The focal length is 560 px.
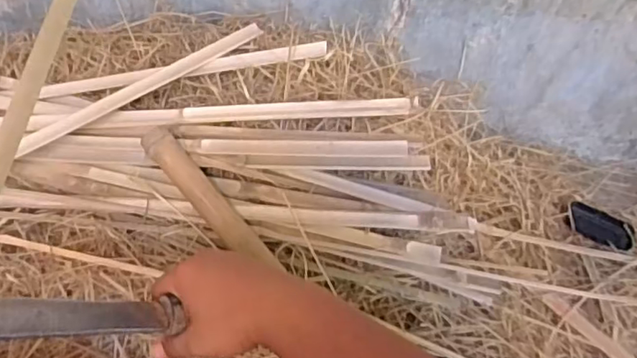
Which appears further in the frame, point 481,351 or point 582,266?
point 582,266

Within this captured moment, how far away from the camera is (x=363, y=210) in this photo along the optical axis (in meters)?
0.827

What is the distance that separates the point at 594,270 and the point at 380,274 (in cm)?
35.2

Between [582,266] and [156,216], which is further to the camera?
[582,266]

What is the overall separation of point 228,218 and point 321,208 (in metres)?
0.140

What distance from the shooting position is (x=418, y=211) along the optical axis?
2.680 ft

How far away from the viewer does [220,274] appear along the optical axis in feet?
1.430

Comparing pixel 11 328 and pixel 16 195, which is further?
pixel 16 195

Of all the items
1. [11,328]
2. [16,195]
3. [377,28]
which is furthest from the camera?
[377,28]

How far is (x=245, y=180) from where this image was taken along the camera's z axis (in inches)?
33.44

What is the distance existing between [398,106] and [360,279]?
259 mm

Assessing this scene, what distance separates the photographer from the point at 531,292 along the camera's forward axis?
0.934 meters

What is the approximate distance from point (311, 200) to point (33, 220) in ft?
1.339

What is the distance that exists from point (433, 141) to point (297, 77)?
0.239 metres

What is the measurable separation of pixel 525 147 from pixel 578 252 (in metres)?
0.199

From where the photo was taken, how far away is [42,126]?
0.778 metres

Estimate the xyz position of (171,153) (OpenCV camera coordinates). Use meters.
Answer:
(-0.211, -0.036, 0.784)

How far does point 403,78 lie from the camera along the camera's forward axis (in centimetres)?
91.7

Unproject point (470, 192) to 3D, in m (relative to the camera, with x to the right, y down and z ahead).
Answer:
(0.241, 0.019, 0.960)

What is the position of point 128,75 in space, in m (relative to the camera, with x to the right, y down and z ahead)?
(-0.296, -0.161, 0.837)

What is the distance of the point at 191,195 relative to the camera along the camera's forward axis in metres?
0.769

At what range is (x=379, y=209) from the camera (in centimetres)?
82.8

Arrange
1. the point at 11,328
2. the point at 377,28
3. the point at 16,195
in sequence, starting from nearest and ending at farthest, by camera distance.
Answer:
the point at 11,328 → the point at 16,195 → the point at 377,28
